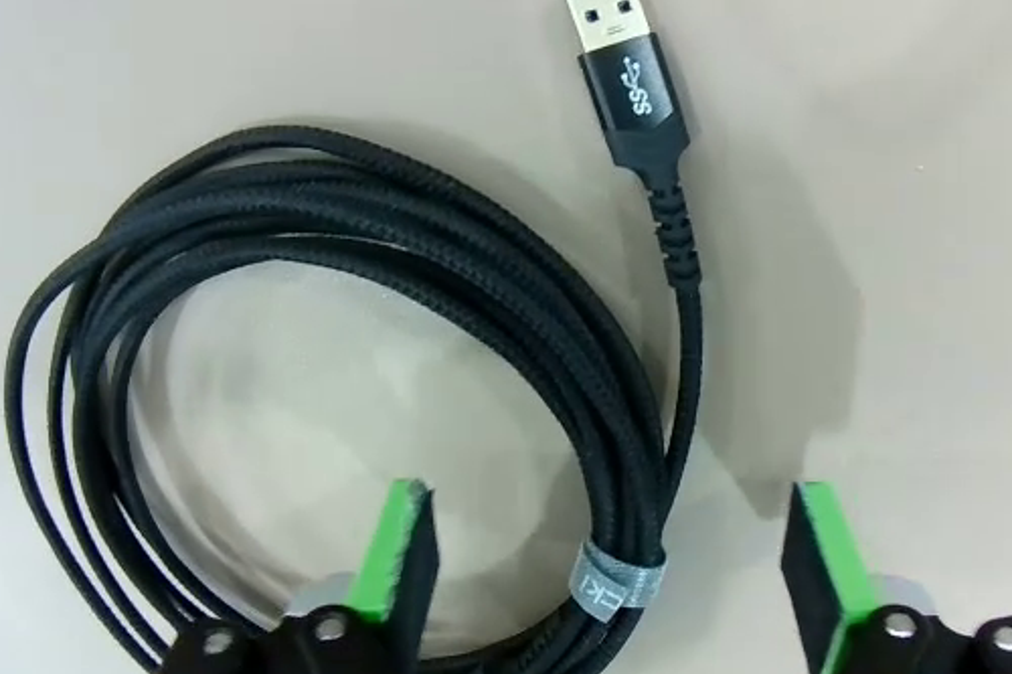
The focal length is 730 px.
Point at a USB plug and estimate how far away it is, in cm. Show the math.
Pixel: (614, 29)
Edges: (611, 147), (685, 121)
Size in the image = √((685 - 611)² + (147 - 121)²) = 78 px
Actual size ≈ 1.4 cm
Depth = focal length × actual size / size in the image = 730 × 1.4 / 78 = 13.1 cm
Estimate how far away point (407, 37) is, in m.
0.126
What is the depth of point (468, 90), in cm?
12.9
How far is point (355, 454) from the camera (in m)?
0.158
